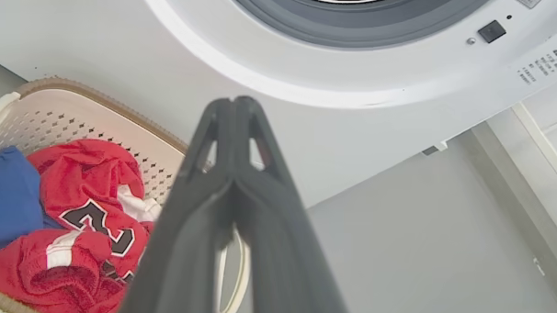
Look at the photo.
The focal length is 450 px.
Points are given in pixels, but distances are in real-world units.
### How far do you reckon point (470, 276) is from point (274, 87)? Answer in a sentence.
As the crow flies, point (470, 276) to point (274, 87) is 38.1 in.

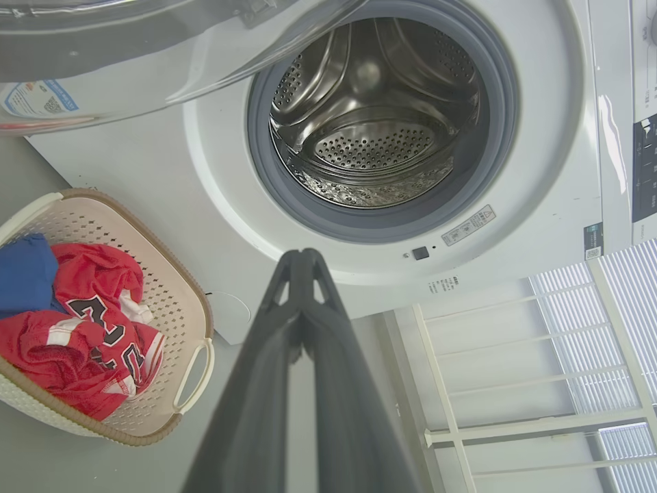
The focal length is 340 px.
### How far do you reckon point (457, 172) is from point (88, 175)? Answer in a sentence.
As the crow flies, point (457, 172) to point (88, 175) is 21.5 in.

